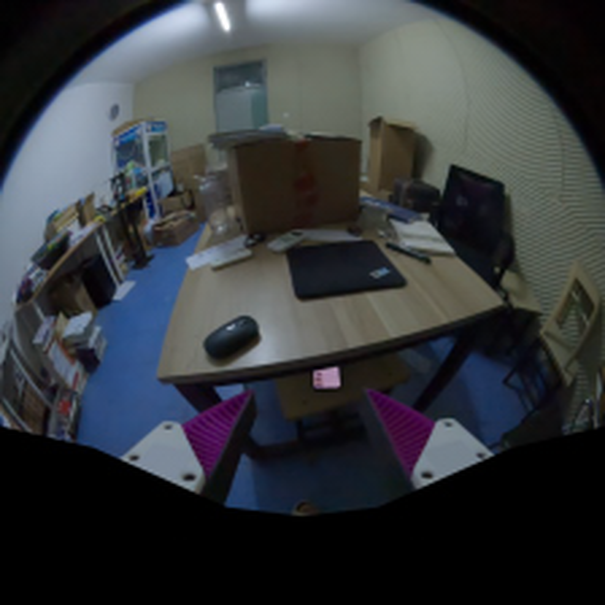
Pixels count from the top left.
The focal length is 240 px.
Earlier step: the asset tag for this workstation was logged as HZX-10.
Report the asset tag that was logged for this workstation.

The asset tag logged for this workstation was HZX-10.

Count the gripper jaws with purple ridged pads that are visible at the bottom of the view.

There are two gripper jaws with purple pads.

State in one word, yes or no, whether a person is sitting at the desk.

No

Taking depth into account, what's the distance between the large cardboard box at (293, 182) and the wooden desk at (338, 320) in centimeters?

approximately 46.6 centimeters

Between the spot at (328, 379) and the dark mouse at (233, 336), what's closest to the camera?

the dark mouse

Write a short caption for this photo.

Wooden desk in a cluttered office

